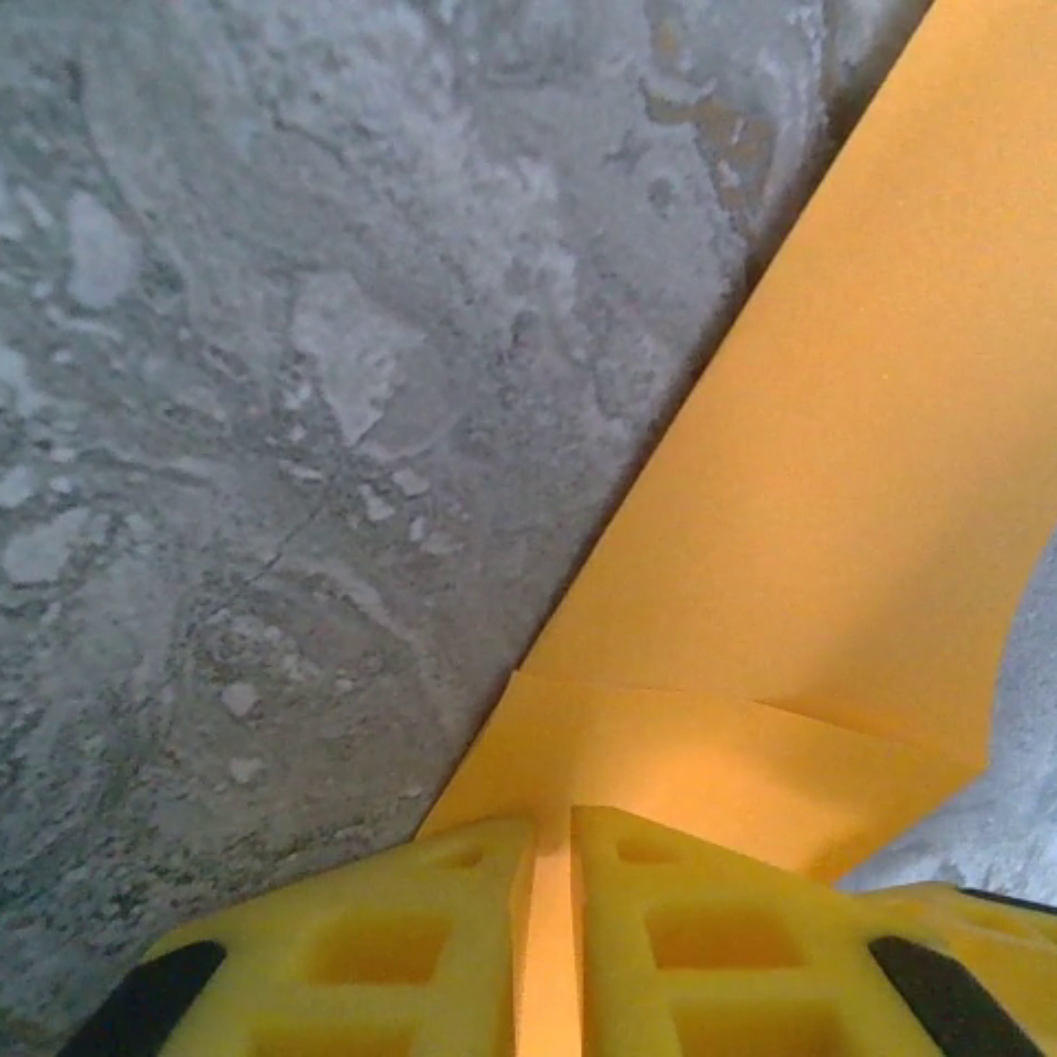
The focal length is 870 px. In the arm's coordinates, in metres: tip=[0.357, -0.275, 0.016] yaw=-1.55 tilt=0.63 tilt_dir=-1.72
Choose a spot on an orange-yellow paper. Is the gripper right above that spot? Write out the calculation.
Orange-yellow paper: pixel (760, 672)
Where the gripper would land: (534, 847)
Error right in the image ≈ 0.032 m
Error up in the image ≈ 0.009 m
Image right, in the arm's axes = (cos(yaw), sin(yaw)) = (cos(-1.55), sin(-1.55)) = (0.021, -1.000)
Image up, in the arm's axes = (-sin(yaw), cos(yaw)) = (1.000, 0.021)
Move = error right × image right + error up × image up = 0.032 × (0.021, -1.000) + 0.009 × (1.000, 0.021) = (0.010, -0.032) m
Goal = tip + move = (0.357, -0.275) + (0.010, -0.032) = (0.367, -0.307) m
Distance to move = √(0.010² + (-0.032)²) = 0.034 m
Lined up (within 0.02 m)? 0.034 ≥ 0.02, so no
